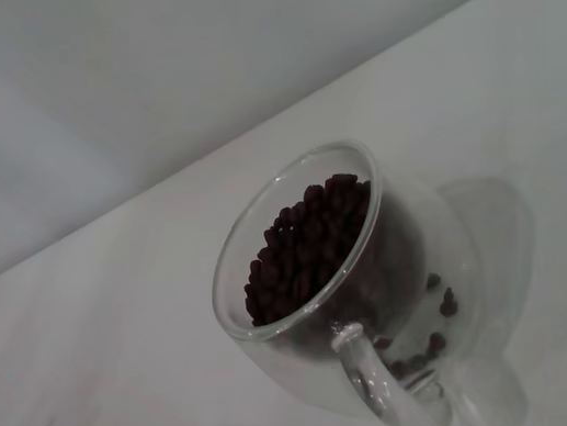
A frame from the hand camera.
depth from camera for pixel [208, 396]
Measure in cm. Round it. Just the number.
38

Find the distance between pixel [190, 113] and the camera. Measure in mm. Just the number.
567

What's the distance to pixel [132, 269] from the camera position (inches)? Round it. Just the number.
22

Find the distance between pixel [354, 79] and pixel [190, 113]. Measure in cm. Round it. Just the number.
16

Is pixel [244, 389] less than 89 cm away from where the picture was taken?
Yes

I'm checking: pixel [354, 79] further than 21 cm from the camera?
Yes

